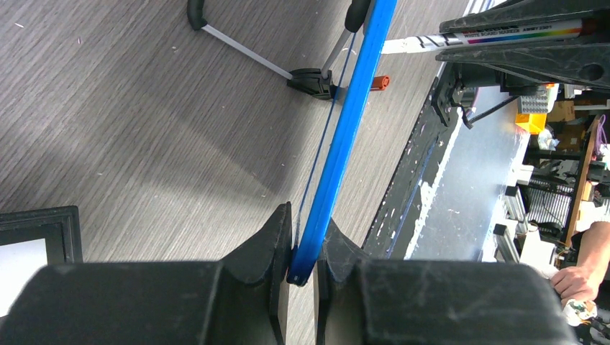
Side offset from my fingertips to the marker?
About 14.0 cm to the right, I think.
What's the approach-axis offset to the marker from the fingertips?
About 8.0 cm along the axis.
